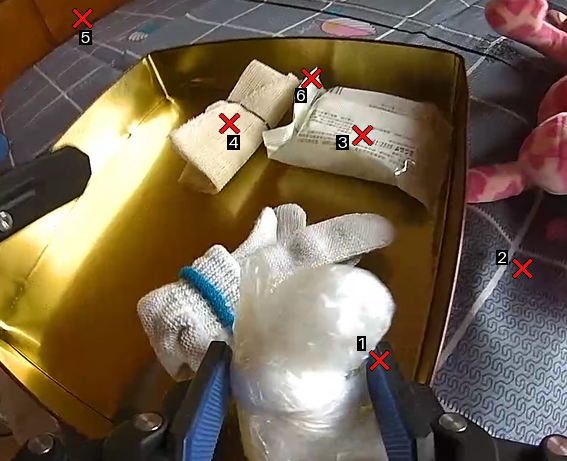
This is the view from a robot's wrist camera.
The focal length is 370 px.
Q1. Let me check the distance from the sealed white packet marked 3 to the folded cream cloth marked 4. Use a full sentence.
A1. The segment joining the sealed white packet marked 3 and the folded cream cloth marked 4 has a length of 8.8 centimeters.

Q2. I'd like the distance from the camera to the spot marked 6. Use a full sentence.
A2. In this image, the depth of the spot marked 6 is roughly 24.8 centimeters.

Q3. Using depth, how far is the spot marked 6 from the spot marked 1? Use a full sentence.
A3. The estimated distance from the spot marked 1 to the spot marked 6 is 21.1 centimeters.

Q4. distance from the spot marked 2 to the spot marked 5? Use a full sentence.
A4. Taking depth into account, the spot marked 2 and the spot marked 5 are 95.8 centimeters apart.

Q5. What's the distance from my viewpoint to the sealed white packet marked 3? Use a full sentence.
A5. Measured from the camera, the sealed white packet marked 3 is 20.9 centimeters away.

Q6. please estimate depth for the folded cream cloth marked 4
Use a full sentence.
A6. Measured from the camera, the folded cream cloth marked 4 is 23.8 centimeters away.

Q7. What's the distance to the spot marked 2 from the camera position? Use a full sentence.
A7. The spot marked 2 lies at roughly 17.3 centimeters from the camera.

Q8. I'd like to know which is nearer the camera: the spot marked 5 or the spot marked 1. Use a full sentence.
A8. From the camera's viewpoint, the closer of the spot marked 5 and the spot marked 1 is the spot marked 1.

